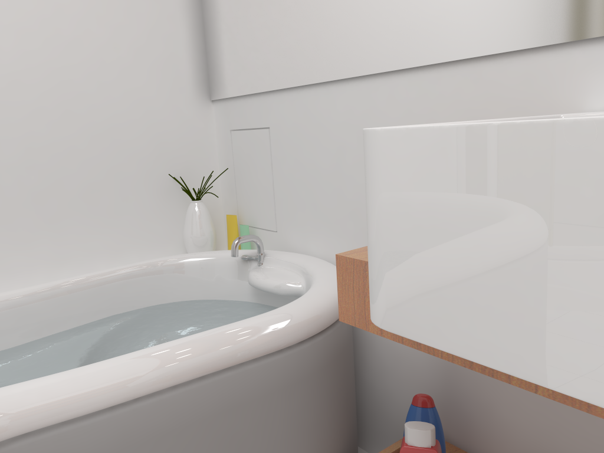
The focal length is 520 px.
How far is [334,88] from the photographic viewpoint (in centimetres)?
137

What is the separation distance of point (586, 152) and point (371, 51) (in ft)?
3.05

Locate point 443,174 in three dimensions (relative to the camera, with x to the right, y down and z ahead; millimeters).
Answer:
(129, -48, 477)

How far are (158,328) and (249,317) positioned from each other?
24 cm

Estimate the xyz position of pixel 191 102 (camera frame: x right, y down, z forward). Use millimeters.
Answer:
(-385, -432, 1819)

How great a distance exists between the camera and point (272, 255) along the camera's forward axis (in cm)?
154

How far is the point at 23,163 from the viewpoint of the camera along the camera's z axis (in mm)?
1518

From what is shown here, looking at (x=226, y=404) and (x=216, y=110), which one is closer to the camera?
(x=226, y=404)

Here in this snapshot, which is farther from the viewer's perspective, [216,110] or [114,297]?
[216,110]

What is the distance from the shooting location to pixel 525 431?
42.7 inches

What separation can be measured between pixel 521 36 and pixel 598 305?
71 cm

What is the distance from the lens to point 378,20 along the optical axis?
3.93ft

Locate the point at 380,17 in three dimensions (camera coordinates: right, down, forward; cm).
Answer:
(18, -48, 119)

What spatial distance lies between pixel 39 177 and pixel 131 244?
1.16 feet

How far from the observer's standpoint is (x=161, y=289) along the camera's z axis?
156 centimetres

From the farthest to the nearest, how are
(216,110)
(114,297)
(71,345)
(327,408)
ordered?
(216,110) > (114,297) > (71,345) > (327,408)

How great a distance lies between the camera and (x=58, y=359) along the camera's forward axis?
4.03 ft

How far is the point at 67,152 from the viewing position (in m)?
1.59

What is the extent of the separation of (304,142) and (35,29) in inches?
32.9

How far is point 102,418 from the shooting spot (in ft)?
2.73

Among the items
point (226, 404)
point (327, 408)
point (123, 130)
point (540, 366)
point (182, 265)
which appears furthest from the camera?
point (123, 130)

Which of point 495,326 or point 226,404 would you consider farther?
point 226,404

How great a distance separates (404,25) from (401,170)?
2.46ft
